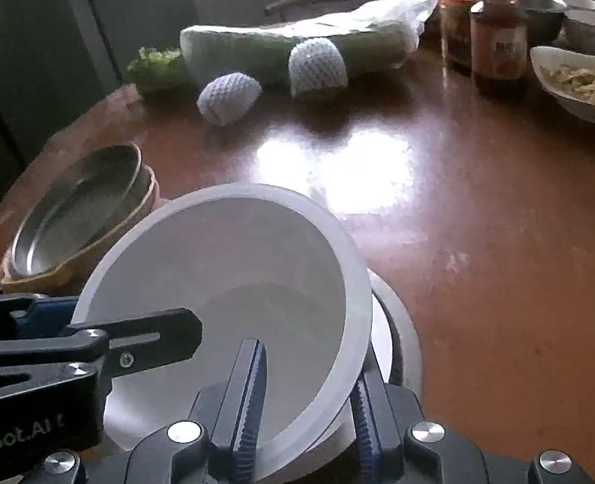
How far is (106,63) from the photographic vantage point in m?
0.927

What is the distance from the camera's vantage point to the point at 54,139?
55.6 cm

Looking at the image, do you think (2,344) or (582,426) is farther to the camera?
(582,426)

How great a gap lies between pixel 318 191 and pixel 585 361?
22.3cm

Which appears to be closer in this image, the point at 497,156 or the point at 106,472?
the point at 106,472

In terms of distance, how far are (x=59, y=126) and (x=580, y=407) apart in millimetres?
1260

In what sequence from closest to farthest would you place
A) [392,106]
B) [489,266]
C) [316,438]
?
1. [316,438]
2. [489,266]
3. [392,106]

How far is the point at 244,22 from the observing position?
1.365 meters

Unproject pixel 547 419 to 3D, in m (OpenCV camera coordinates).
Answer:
(0.118, 0.085, 0.160)

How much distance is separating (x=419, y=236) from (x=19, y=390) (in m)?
0.243

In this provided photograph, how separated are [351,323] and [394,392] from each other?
2.4 cm

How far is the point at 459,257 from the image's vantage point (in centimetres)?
24.6

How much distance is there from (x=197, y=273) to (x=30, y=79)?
3.681 feet

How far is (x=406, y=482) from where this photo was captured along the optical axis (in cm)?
6.9

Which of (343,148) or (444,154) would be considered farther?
(343,148)

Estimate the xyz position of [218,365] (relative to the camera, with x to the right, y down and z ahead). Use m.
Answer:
(-0.033, 0.051, 0.165)

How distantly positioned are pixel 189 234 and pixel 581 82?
43.4cm

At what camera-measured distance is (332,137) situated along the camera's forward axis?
1.240ft

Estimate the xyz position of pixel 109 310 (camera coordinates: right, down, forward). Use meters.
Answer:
(-0.072, 0.026, 0.147)

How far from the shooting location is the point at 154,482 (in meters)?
0.063

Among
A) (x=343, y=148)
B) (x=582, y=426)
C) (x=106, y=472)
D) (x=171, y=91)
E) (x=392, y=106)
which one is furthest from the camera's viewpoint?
(x=171, y=91)

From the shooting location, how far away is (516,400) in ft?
0.567

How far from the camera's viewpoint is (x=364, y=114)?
1.310 ft
